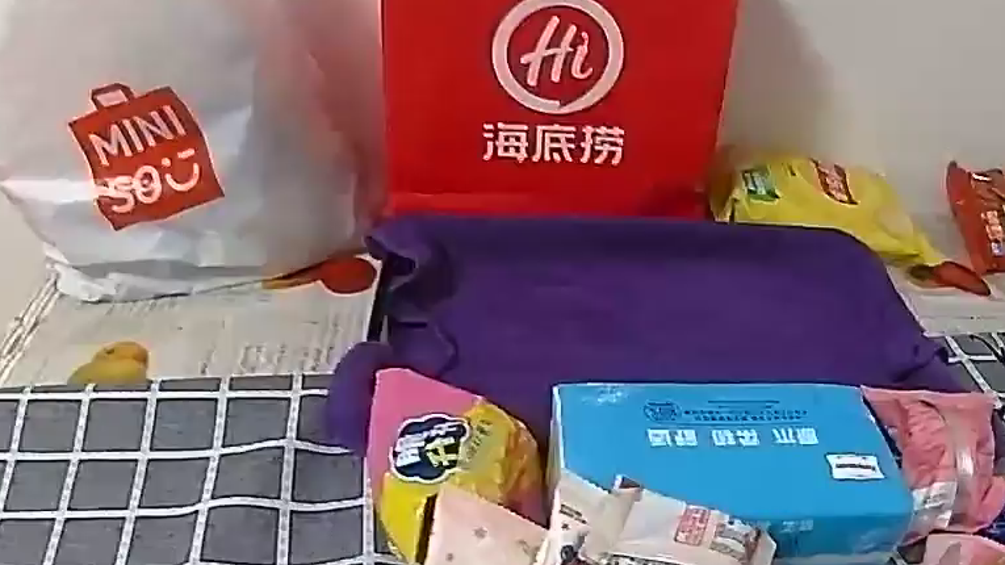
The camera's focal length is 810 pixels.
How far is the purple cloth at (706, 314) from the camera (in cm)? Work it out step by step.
Physical size ≈ 34.2 cm
Endpoints: (380, 333), (904, 303)
Size in pixels = √((904 − 380)² + (333 − 303)²) = 525 px
Depth = focal length × physical size ÷ size in pixels = 810 × 34.2 ÷ 525 = 52.8 cm
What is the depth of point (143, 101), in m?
0.412
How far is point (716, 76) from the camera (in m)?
0.509
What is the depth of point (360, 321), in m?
0.506
